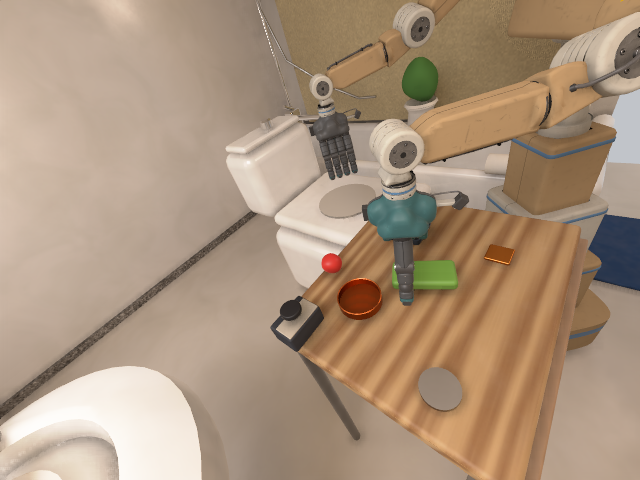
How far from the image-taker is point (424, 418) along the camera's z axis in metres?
0.437

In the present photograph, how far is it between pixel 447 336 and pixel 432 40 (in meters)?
1.903

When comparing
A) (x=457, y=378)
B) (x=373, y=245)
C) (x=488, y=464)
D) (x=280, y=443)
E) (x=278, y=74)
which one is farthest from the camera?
(x=278, y=74)

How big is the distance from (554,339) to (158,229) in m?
2.484

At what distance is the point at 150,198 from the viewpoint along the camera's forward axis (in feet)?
6.980

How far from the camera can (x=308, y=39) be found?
2.198 meters

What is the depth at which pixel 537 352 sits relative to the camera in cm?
46.4

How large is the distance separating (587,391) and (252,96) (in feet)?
9.814

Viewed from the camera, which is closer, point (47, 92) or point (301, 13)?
point (47, 92)

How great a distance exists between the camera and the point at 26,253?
1688mm

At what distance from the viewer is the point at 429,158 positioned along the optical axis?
432 mm

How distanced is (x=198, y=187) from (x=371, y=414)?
2.151m

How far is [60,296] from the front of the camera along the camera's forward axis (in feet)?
6.116

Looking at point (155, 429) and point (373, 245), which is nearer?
point (155, 429)

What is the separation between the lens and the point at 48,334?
186.7 centimetres

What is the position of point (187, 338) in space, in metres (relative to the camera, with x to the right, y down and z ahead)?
(-0.908, 0.675, 1.855)

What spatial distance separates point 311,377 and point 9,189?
2.037 m

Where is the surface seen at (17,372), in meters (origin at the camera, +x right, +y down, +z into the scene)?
(-2.008, 0.879, 1.796)

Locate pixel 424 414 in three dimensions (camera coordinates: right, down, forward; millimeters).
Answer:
(170, 284, 441)

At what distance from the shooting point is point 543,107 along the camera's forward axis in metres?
0.395

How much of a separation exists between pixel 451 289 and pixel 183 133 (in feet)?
7.641

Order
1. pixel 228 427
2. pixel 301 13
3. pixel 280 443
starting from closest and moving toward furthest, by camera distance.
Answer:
pixel 280 443
pixel 228 427
pixel 301 13
